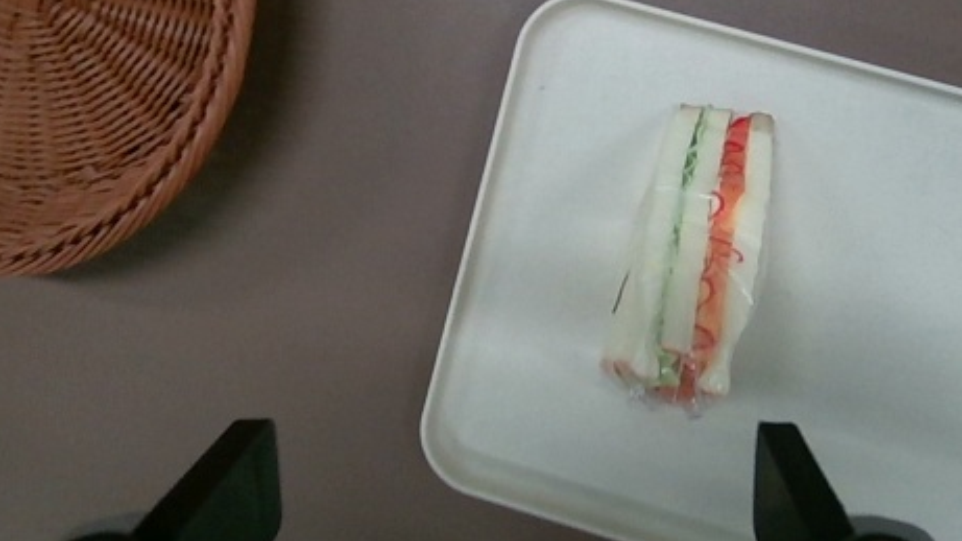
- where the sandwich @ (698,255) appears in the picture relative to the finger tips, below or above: above
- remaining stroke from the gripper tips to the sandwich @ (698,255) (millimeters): 175
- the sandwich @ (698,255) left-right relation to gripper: right
